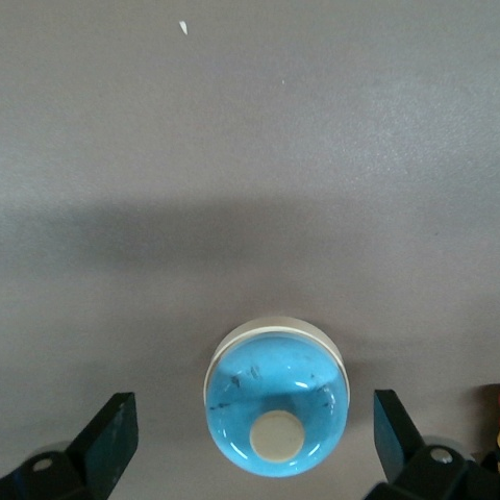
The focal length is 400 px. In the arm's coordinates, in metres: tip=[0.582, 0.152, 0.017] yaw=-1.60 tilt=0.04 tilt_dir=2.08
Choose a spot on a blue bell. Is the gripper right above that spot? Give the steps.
Blue bell: pixel (277, 396)
Where the gripper would land: (254, 398)
Gap right in the image ≈ 0.010 m
Gap up in the image ≈ 0.007 m
Image right, in the arm's axes = (cos(yaw), sin(yaw)) = (cos(-1.60), sin(-1.60)) = (-0.029, -1.000)
Image up, in the arm's axes = (-sin(yaw), cos(yaw)) = (1.000, -0.029)
Move = gap right * image right + gap up * image up = 0.010 * (-0.029, -1.000) + 0.007 * (1.000, -0.029) = (0.007, -0.010) m
New position = tip + move = (0.582, 0.152) + (0.007, -0.010) = (0.589, 0.142) m
Length of the move = sqrt(0.007^2 + (-0.010)^2) = 0.012 m
Lined up (within 0.02 m)? 0.012 < 0.02, so yes
